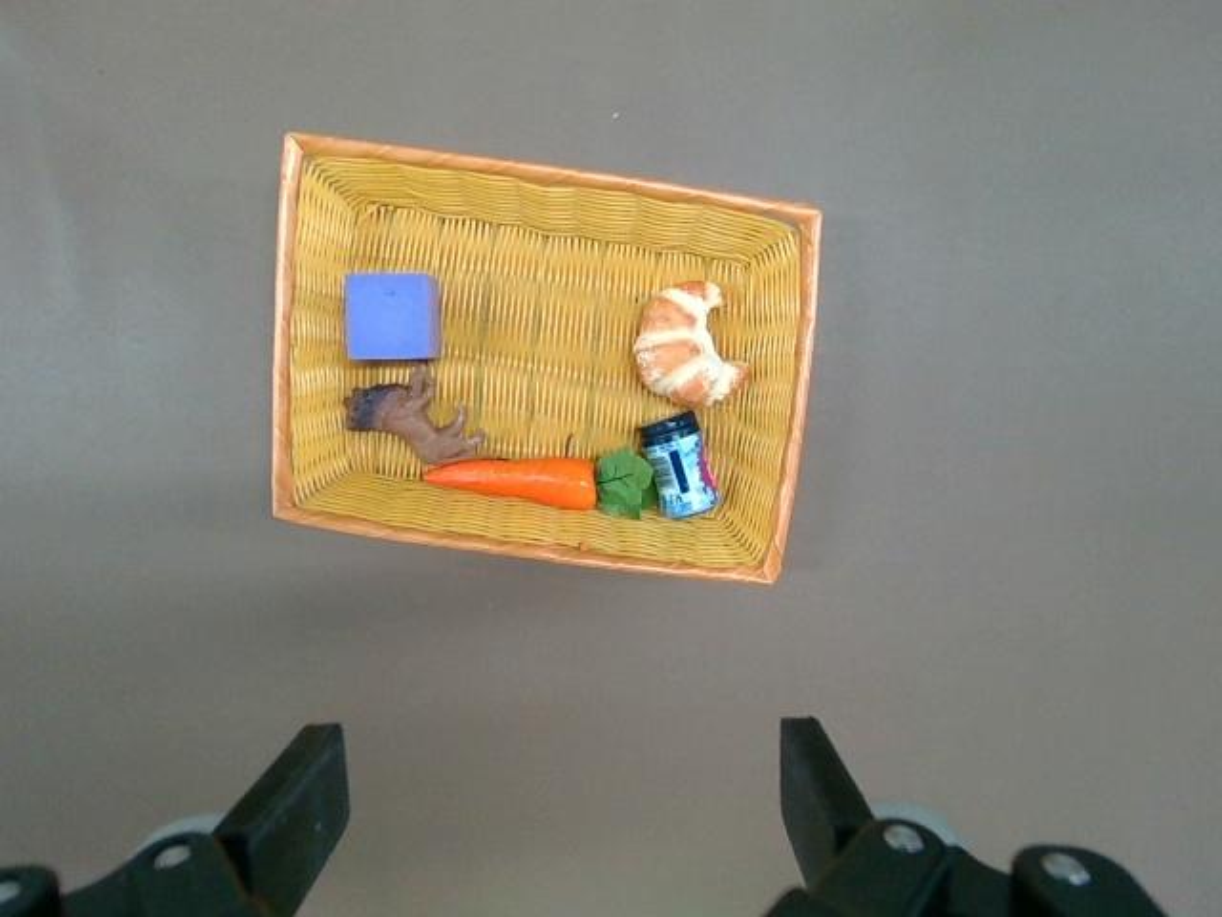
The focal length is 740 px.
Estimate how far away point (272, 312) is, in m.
0.60
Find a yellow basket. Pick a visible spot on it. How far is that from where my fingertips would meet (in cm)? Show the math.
Where the fingertips would meet: pixel (566, 730), depth ≈ 16.4 cm
Yellow basket: pixel (548, 258), depth ≈ 59.2 cm
Ahead = object depth - fingertip depth = 59.2 - 16.4 = 42.8 cm
Right of the fingertips ≈ -4.3 cm
Down from the fingertips ≈ -22.2 cm
Total distance = sqrt(ahead^2 + right^2 + down^2) = sqrt(42.8^2 + (-4.3)^2 + (-22.2)^2) = 48.4 cm
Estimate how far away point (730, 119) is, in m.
0.58
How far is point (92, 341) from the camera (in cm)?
59.8
